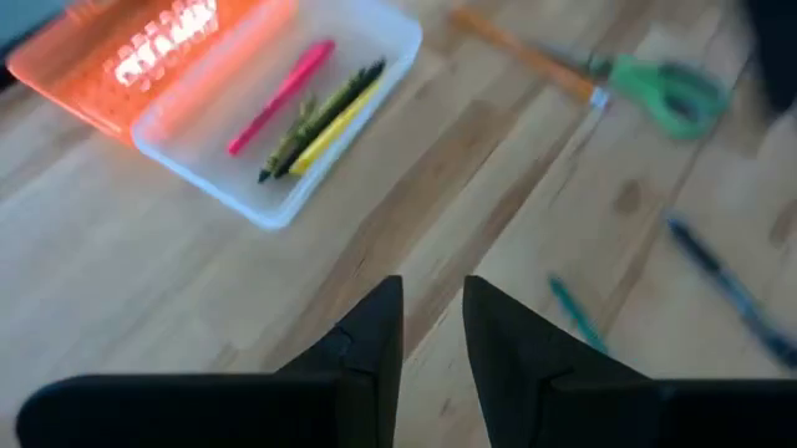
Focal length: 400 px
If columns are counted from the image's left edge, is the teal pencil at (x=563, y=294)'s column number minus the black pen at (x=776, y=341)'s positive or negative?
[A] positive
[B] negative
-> B
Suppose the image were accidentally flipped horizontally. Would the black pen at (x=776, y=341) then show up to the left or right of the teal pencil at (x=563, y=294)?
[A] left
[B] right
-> A
